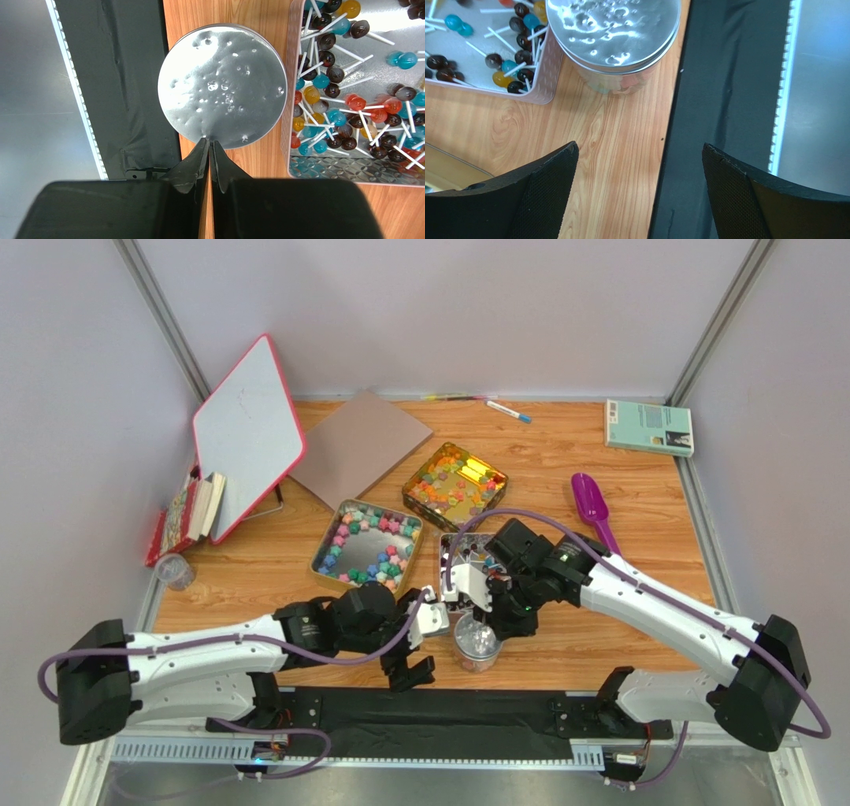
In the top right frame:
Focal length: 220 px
The real-world distance between the spot at pixel [647, 101] and the spot at pixel [499, 189] is approximately 7.0 in.
The real-world distance between the spot at pixel [530, 117] and the spot at pixel [640, 158] is approximately 4.8 in.
The real-world distance between the spot at pixel [464, 33] and the spot at pixel [766, 178] is approximately 11.1 in.
Relative to the camera, the spot at pixel [766, 178] sits at a depth of 3.5 in.
